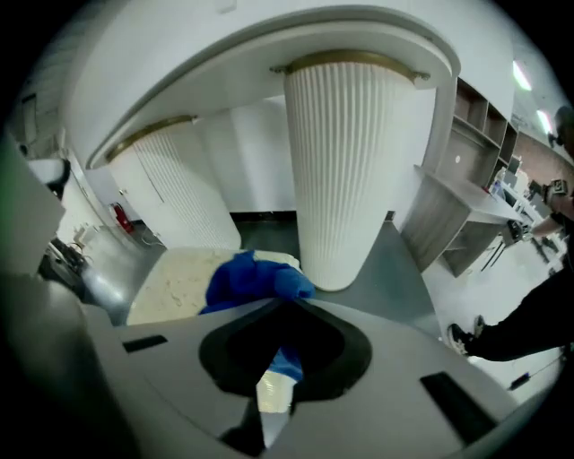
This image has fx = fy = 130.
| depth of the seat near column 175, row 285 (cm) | 21 |
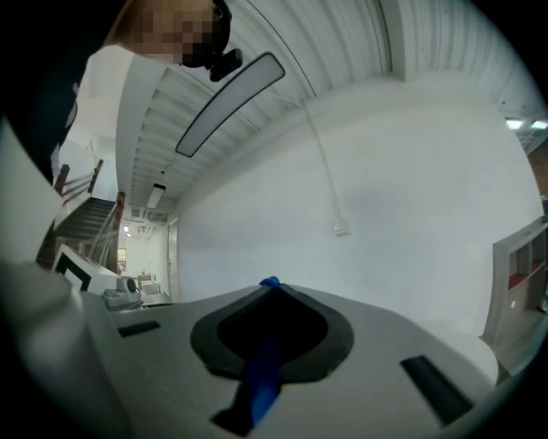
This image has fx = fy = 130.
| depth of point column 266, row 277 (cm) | 98 |
